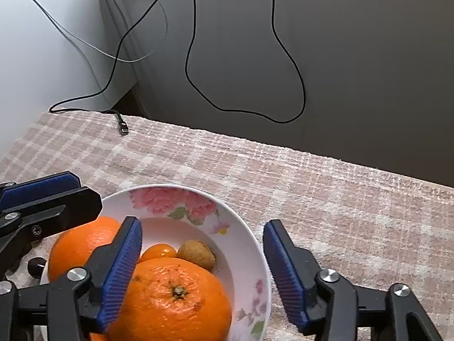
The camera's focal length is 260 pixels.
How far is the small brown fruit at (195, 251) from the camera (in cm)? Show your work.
Physical span ≈ 2.7 cm
Endpoints: (180, 245), (215, 260)
Apparent span = √((215 − 180)² + (260 − 245)²) = 38 px
Distance from the camera = focal length × physical span ÷ apparent span = 260 × 2.7 ÷ 38 = 18.5 cm
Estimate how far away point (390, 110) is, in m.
0.406
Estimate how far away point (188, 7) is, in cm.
44.8
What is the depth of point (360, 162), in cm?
53.7
